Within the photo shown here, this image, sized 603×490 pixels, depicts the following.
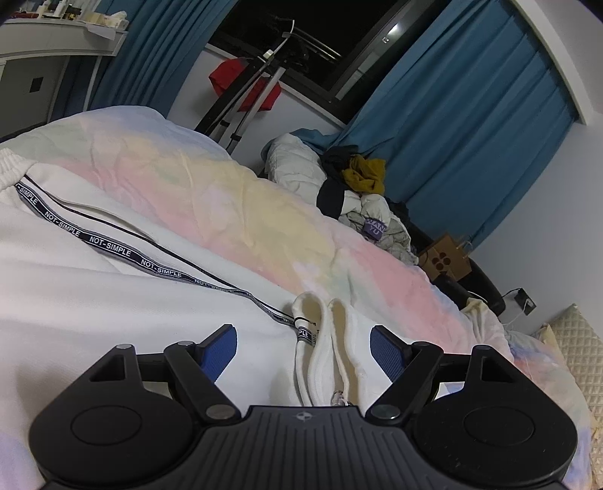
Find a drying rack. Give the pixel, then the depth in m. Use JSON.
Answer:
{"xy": [256, 104], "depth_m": 1.208}

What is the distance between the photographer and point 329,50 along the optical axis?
1429 millimetres

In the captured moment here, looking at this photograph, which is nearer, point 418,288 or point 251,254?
point 251,254

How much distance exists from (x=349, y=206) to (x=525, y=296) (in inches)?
55.08

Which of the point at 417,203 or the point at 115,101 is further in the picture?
the point at 417,203

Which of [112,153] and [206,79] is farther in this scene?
[206,79]

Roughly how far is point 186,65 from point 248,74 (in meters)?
0.851

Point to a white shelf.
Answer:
(56,41)

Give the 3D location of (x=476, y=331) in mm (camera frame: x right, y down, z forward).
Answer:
(616, 244, 875)

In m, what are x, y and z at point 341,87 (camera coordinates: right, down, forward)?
(0.230, -1.144, 1.583)

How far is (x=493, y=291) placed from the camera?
1.655 meters

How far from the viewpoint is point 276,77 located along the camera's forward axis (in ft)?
3.757

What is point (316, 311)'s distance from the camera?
32.0cm

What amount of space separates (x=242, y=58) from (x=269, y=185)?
3.446ft

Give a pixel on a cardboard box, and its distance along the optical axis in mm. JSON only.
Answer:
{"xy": [448, 260], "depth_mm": 1785}

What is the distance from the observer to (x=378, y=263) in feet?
2.225

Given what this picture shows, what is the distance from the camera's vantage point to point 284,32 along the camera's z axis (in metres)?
1.006

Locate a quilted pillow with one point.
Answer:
(576, 339)

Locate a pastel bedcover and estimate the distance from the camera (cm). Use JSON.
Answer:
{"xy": [245, 211], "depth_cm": 49.9}

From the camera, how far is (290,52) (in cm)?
104.3

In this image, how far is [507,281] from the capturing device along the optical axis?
1.730 meters

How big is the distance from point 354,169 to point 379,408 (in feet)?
4.689
